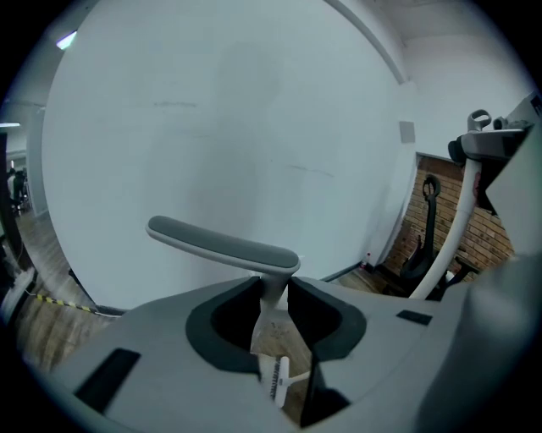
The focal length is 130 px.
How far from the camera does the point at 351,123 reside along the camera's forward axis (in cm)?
54.0

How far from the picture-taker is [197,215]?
1.397 feet

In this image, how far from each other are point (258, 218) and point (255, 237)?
0.298 feet

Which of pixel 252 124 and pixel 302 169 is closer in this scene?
pixel 252 124

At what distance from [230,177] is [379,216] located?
144.0 centimetres

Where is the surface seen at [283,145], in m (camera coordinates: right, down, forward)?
(0.043, -0.266, 0.455)

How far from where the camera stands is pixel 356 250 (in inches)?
44.48

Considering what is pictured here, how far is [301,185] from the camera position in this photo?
0.557 m

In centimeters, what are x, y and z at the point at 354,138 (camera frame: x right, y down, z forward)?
(46.4, -43.4, 58.5)

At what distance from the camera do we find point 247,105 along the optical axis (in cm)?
34.8

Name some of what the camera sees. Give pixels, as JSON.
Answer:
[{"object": "broom pole", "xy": [455, 232]}]

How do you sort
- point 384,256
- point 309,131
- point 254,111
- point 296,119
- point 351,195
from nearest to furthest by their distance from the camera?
1. point 254,111
2. point 296,119
3. point 309,131
4. point 351,195
5. point 384,256

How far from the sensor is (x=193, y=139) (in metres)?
0.330

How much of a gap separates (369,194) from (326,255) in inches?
23.15

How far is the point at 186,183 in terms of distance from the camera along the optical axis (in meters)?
0.372

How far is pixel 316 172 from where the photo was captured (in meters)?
0.565

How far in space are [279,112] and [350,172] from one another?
526 mm

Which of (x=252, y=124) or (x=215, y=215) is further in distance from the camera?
(x=215, y=215)
